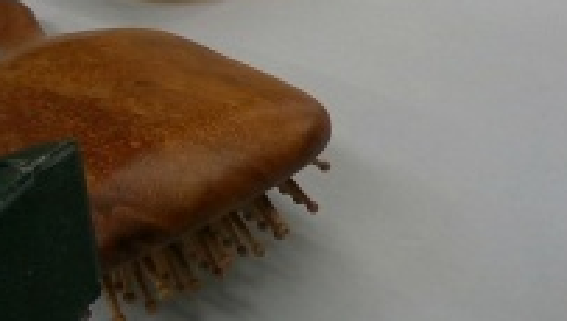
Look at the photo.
- Give me the depth of the point at (174,48). In cm, please.
= 18.3
- Distance of the point at (247,308) relative to the point at (205,221) (cm)?
= 3.7
- What's the depth to the point at (247,308) (cm)?
= 16.3
- Of the point at (205,221) and the point at (546,202), which is a longer way from the camera?
= point at (546,202)
- So how far away from us is the point at (238,51) in this picture (cm)?
= 27.2
